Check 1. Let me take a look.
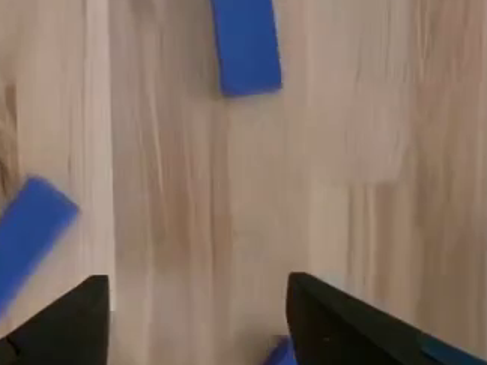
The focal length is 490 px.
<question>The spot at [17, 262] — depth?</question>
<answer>0.201 m.</answer>
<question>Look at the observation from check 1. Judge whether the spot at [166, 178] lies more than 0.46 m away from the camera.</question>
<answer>No.</answer>
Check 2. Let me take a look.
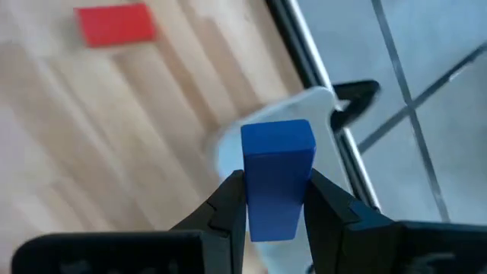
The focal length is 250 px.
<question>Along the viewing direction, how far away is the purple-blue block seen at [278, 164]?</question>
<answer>0.085 m.</answer>
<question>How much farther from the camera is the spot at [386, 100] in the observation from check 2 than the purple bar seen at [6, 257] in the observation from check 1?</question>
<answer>1.440 m.</answer>
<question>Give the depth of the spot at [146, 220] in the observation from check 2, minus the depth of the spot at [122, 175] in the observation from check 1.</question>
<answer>0.045 m.</answer>
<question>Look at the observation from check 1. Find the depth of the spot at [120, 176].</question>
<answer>0.219 m.</answer>
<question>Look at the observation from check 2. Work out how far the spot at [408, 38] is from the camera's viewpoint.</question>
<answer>1.702 m.</answer>
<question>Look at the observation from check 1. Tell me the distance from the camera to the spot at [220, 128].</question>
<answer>0.225 m.</answer>
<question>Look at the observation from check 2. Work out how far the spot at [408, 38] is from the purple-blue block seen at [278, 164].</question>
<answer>2.084 m.</answer>
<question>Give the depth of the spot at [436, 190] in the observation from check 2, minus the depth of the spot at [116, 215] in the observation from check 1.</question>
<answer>1.748 m.</answer>
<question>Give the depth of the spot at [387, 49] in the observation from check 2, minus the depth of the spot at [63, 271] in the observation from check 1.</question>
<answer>1.394 m.</answer>
